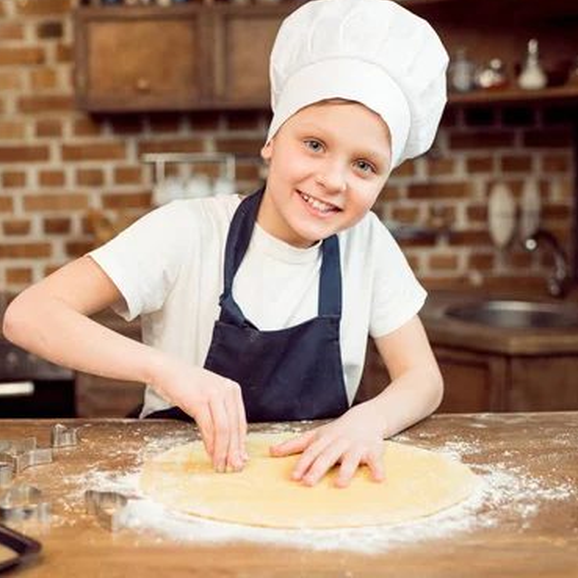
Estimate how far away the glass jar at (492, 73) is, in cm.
279.5
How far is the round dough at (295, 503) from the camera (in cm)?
105.8
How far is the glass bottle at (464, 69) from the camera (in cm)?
284.0
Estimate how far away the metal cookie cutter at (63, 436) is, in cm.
124.2
